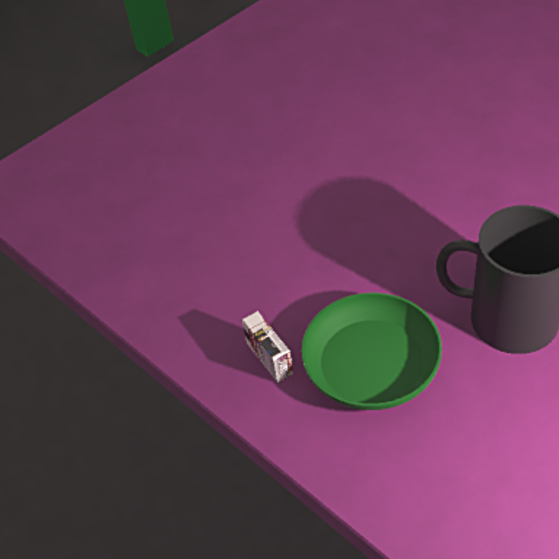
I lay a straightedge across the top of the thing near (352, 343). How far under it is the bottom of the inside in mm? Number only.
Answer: 22
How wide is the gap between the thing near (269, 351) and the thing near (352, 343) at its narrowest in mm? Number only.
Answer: 10
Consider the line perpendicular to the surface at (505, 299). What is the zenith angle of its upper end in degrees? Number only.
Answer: 90
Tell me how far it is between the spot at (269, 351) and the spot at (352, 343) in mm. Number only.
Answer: 88
